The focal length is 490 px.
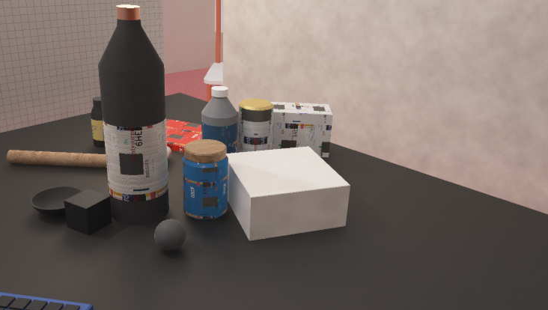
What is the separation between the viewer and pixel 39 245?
675 mm

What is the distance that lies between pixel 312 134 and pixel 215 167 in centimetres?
32.0

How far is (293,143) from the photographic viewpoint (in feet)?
3.26

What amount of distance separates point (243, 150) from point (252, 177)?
0.20m

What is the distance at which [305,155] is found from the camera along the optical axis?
82.9cm

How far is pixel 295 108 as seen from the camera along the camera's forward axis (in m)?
1.00

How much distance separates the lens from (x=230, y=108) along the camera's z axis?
0.89m

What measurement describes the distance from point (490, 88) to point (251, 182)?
1.929ft

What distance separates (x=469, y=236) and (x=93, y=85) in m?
0.97

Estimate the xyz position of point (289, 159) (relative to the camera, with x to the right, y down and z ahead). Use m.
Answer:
(0.025, 0.008, 0.808)

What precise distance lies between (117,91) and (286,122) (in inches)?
15.68

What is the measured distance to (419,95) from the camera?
43.81 inches

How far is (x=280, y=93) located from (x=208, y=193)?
2.303 ft

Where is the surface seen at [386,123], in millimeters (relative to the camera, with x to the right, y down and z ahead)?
(276, -78, 1188)

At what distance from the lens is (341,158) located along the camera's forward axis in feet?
3.31

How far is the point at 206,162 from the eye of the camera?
71.4cm

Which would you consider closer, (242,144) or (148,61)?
(148,61)

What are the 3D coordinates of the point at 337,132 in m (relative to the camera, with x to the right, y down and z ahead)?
(0.168, -0.059, 1.292)

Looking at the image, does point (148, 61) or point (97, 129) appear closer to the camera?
point (148, 61)

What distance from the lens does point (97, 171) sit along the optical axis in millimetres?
895
